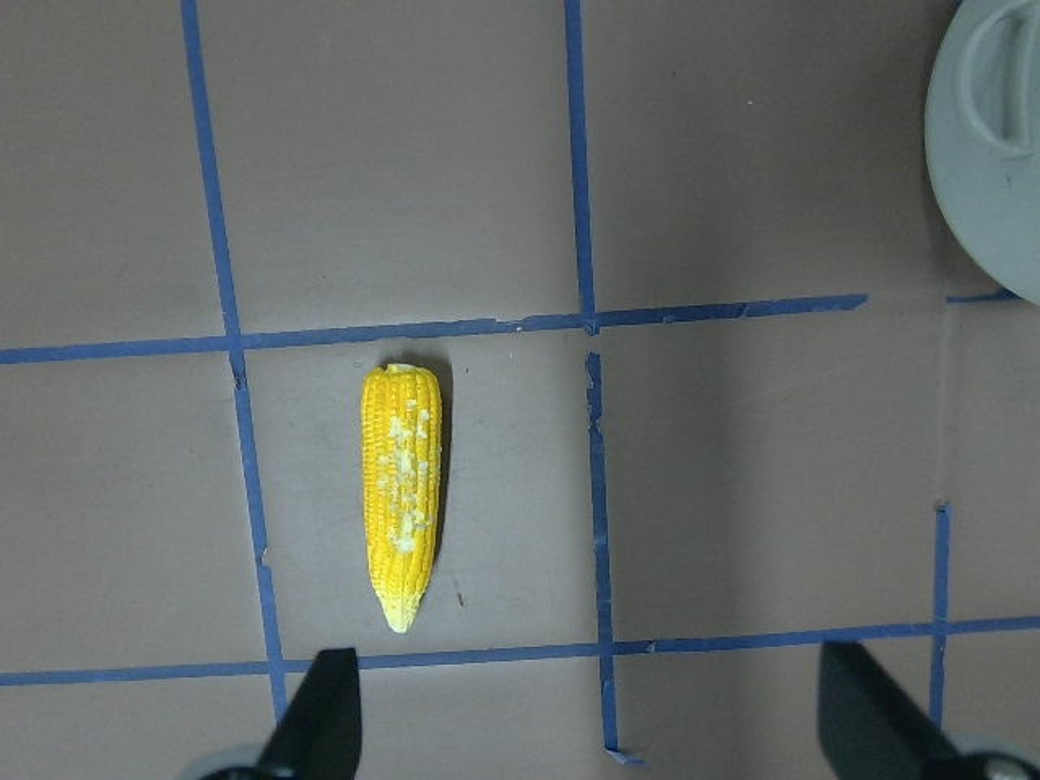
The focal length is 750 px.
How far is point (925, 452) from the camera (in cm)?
51.7
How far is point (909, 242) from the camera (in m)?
0.49
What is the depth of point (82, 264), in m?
0.50
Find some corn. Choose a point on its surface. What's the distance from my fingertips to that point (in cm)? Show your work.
Where the fingertips would meet: at (582, 663), depth ≈ 16.0 cm
Corn: at (402, 394), depth ≈ 46.9 cm
Forward = object depth - fingertip depth = 46.9 - 16.0 = 30.9 cm
Right of the fingertips ≈ -8.8 cm
Down from the fingertips ≈ -5.7 cm
Straight-line distance = √(forward² + right² + down²) = √(30.9² + (-8.8)² + (-5.7)²) = 32.6 cm
